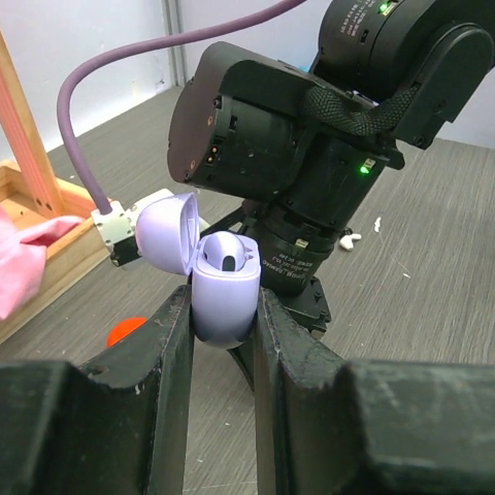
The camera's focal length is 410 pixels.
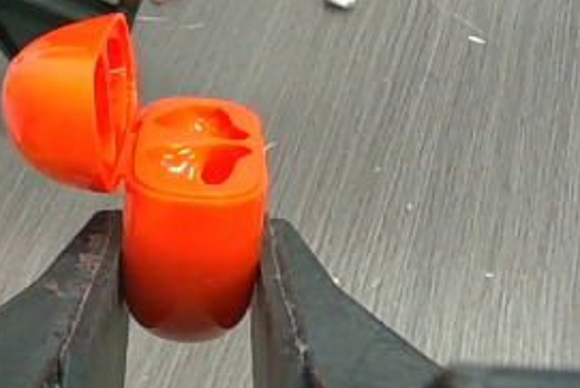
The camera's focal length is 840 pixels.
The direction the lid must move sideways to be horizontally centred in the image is right.
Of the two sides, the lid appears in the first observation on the left.
